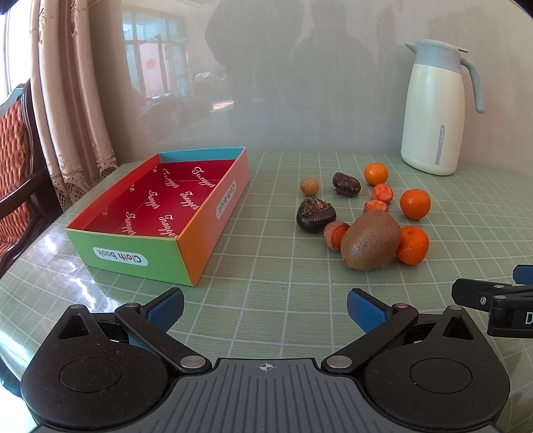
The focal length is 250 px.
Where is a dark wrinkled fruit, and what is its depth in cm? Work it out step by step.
Position in the image: (315, 214)
Edges: (298, 225), (328, 203)
Span in pixels = sqrt((328 - 298)^2 + (225 - 203)^2) = 37 px
Real span ≈ 4.5 cm
Distance from the camera = focal length * real span / span in pixels = 250 * 4.5 / 37 = 30.4 cm
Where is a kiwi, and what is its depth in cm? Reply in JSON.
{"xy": [372, 238], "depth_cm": 21.2}
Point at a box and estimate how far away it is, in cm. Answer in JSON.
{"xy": [158, 224], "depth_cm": 32.4}
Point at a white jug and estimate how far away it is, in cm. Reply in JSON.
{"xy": [433, 121], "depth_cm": 35.3}
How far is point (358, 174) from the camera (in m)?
0.418
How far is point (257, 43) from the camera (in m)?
0.434
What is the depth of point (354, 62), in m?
0.426
